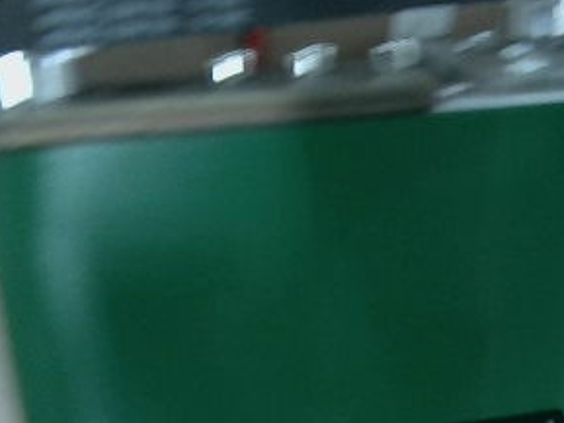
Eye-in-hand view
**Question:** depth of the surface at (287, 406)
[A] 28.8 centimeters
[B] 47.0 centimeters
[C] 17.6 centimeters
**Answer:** C

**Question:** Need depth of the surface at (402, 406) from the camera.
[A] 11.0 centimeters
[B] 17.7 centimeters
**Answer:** B

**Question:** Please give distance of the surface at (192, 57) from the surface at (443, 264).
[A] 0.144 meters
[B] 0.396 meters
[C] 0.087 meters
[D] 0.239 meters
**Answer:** C

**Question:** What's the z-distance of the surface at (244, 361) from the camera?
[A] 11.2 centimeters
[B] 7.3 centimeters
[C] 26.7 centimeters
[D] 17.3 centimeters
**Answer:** D

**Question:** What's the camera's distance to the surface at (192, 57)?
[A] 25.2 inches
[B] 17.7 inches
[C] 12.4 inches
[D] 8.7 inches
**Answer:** D

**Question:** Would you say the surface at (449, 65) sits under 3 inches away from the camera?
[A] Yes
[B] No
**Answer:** B

